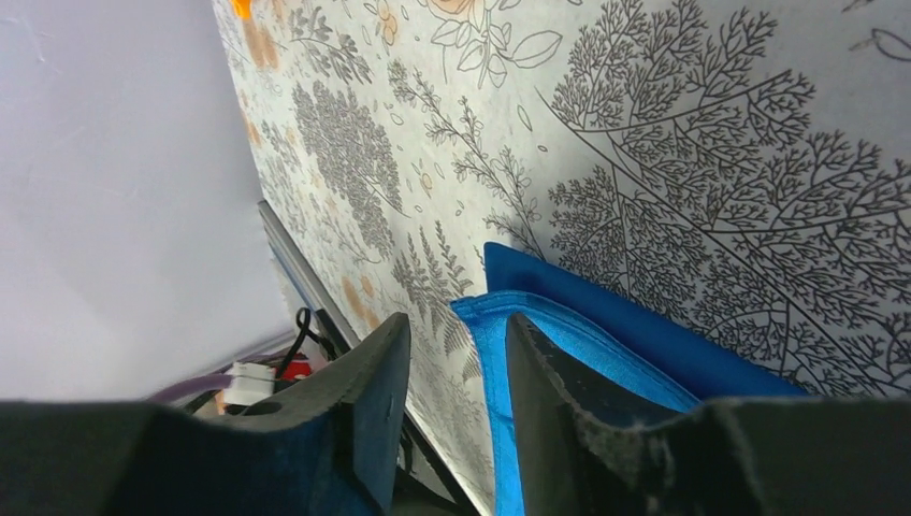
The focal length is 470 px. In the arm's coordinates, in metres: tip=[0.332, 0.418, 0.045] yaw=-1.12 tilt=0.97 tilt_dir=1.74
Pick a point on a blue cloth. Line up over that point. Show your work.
Blue cloth: pixel (485, 311)
Where the gripper would land: (527, 285)
Gap right in the picture: about -0.008 m
Gap up in the picture: about -0.012 m
Picture right, in the arm's axes = (cos(yaw), sin(yaw)) = (cos(-1.12), sin(-1.12)) = (0.436, -0.900)
Picture up, in the arm's axes = (-sin(yaw), cos(yaw)) = (0.900, 0.436)
Move = gap right * picture right + gap up * picture up = -0.008 * (0.436, -0.900) + (-0.012) * (0.900, 0.436) = (-0.014, 0.002) m
Goal = tip + move = (0.332, 0.418) + (-0.014, 0.002) = (0.318, 0.420) m
Length of the move = sqrt((-0.014)^2 + 0.002^2) = 0.014 m
Lined up already (within 0.02 m)? 0.014 < 0.02, so yes
